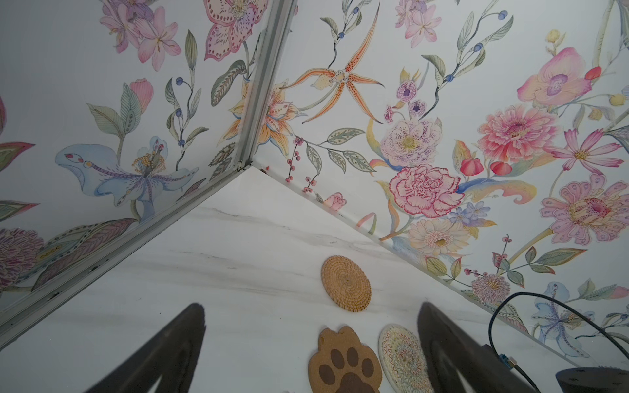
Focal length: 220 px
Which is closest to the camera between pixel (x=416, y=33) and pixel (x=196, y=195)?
Pixel (x=416, y=33).
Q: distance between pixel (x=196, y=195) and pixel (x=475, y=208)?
64.3 centimetres.
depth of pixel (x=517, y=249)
51.9 centimetres.
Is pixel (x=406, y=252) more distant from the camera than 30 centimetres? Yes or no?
Yes.
